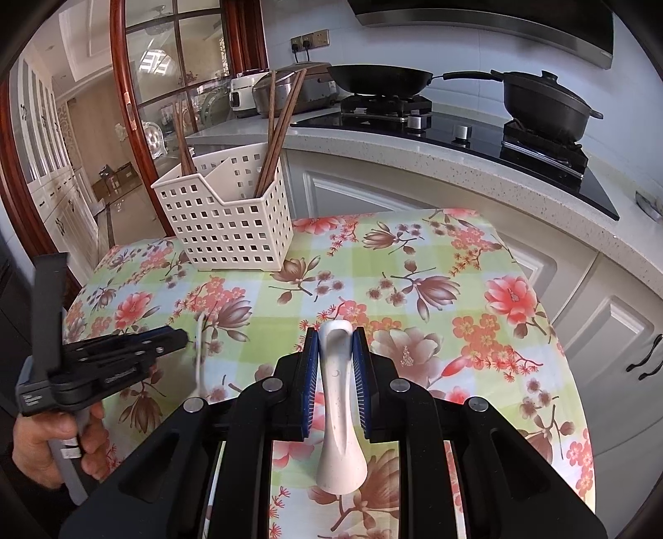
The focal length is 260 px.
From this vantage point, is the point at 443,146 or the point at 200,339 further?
the point at 443,146

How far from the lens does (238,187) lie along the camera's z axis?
0.32 m

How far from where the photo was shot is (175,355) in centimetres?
23.7

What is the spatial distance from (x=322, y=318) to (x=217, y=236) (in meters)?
0.16

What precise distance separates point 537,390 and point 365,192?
48.6cm

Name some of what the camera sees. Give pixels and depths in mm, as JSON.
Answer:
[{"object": "tablecloth", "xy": [456, 257], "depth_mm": 313}]

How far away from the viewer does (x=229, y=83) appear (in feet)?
3.68

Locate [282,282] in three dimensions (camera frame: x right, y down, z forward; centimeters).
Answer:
(-6.2, 1.0, 30.8)

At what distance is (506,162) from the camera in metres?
0.33

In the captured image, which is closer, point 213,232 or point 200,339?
point 200,339

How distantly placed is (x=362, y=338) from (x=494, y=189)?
1.117ft

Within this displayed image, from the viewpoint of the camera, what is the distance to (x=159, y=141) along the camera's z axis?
3.237 ft

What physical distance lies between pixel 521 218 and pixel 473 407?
375 millimetres

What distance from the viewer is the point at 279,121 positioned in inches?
9.44

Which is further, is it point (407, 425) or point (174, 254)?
point (174, 254)

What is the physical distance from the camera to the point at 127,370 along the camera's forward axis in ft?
0.41

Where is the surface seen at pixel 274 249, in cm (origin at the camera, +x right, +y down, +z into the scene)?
(-6.9, -2.9, 29.3)

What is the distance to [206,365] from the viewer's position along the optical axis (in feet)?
0.75
